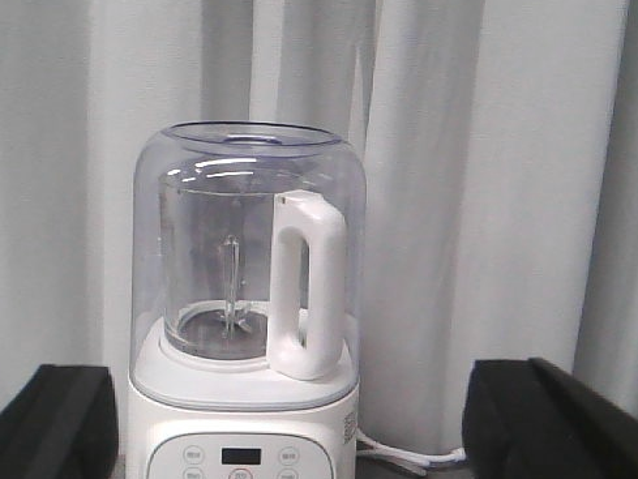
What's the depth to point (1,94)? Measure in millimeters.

around 589 mm

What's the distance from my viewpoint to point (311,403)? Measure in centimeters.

around 50.7 cm

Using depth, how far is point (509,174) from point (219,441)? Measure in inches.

around 15.5 in

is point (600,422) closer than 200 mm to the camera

yes

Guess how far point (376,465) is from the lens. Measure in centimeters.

around 70.8 cm

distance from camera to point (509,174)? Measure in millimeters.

around 672 mm

